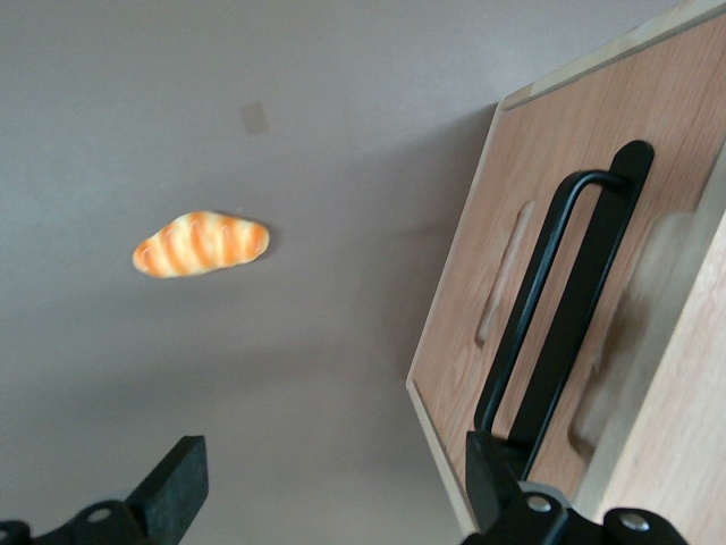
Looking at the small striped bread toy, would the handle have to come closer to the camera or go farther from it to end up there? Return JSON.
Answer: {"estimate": "farther"}
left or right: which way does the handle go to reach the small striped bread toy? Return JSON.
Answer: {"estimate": "left"}
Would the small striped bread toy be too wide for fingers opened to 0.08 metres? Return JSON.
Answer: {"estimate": false}
